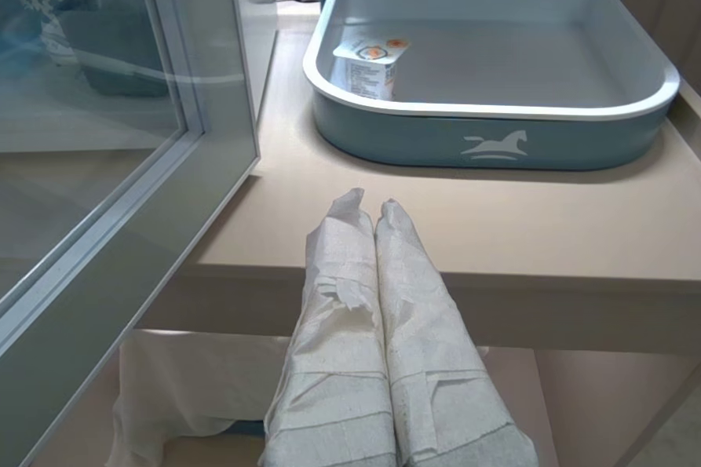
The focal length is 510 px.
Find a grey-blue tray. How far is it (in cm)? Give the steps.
Location: (491, 131)
Edge pixels: (305, 76), (678, 76)
Size in the image = 678 - 305 = 373 px
True size ~ 34.6 cm
Distance from the camera = focal length * true size / size in the image = 510 * 34.6 / 373 = 47.3 cm
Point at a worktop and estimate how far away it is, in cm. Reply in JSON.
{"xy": [531, 224], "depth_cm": 41.7}
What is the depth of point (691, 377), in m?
0.472
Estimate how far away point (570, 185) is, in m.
0.450
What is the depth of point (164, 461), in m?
0.801
